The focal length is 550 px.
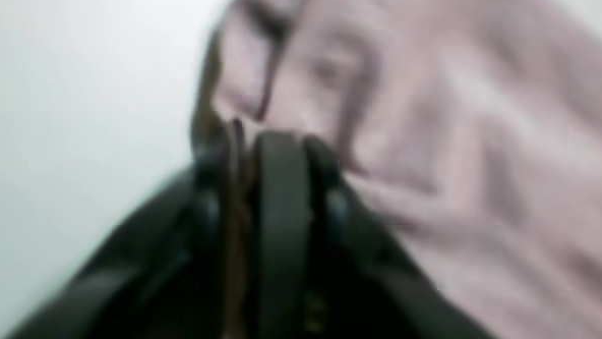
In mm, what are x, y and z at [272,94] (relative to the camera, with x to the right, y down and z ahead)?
(-7, -16, 124)

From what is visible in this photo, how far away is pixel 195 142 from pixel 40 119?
0.109ft

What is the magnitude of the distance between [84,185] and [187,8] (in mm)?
46

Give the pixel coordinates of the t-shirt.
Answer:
(557, 221)

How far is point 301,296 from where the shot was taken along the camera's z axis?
3.92 inches

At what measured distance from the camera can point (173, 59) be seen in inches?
4.84

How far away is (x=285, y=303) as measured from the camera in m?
0.099

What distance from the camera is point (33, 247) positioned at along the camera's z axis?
0.359 ft

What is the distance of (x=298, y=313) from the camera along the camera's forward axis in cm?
10.0

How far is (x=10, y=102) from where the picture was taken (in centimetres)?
11.1

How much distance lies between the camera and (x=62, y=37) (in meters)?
0.116

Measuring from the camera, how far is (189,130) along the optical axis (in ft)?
0.403

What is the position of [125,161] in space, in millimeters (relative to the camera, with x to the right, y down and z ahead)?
(-38, -2, 118)

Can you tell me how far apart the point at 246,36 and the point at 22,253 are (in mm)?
67
